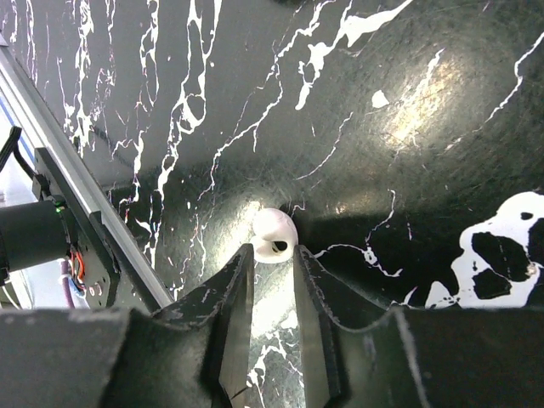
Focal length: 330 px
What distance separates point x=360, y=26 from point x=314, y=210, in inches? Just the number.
2.8
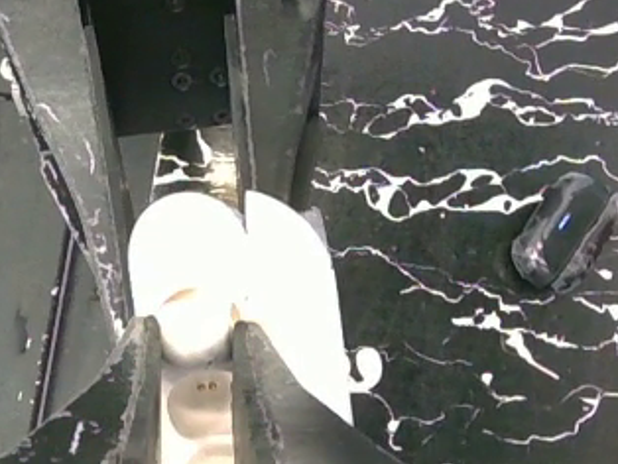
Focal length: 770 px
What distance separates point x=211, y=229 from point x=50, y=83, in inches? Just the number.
1.7
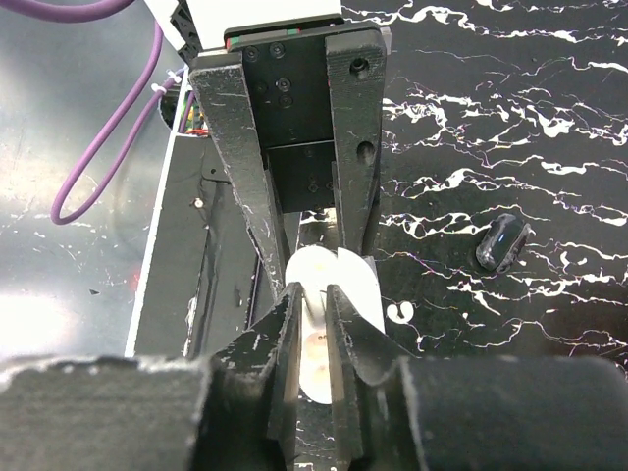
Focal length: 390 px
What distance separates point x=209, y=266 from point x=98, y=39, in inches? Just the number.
13.1
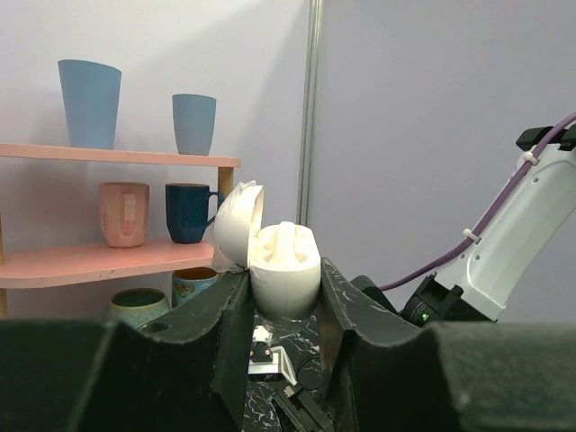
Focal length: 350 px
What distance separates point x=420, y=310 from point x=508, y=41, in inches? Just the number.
24.6
